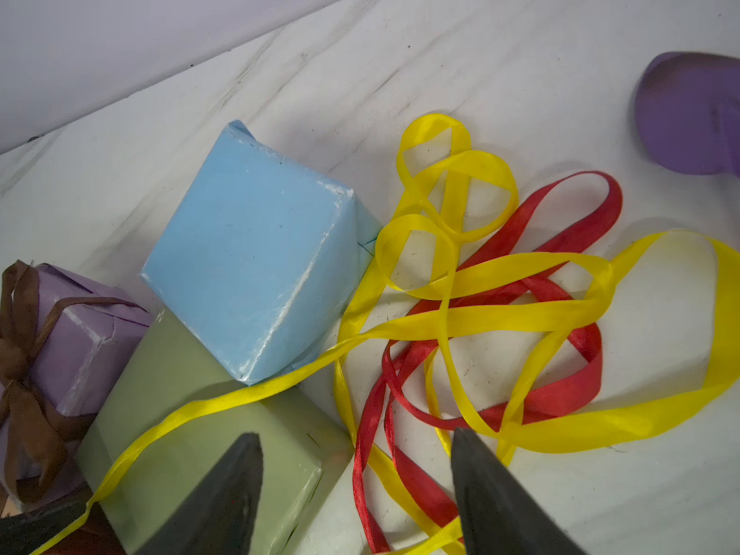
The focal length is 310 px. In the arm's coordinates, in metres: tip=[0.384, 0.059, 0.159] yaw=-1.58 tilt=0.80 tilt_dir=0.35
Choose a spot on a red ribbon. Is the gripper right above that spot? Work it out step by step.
Red ribbon: at (587, 384)
Going straight down, the gripper lands at: (417, 405)
Error right in the image ≈ 0.101 m
Error up in the image ≈ 0.015 m
Image right, in the arm's axes = (cos(yaw), sin(yaw)) = (cos(-1.58), sin(-1.58)) = (-0.009, -1.000)
Image up, in the arm's axes = (-sin(yaw), cos(yaw)) = (1.000, -0.009)
Move = error right × image right + error up × image up = 0.101 × (-0.009, -1.000) + 0.015 × (1.000, -0.009) = (0.014, -0.101) m
New position = tip + move = (0.384, 0.059) + (0.014, -0.101) = (0.398, -0.042) m
Length of the move = √(0.014² + (-0.101)²) = 0.102 m
Lined up (within 0.02 m)? 0.102 ≥ 0.02, so no
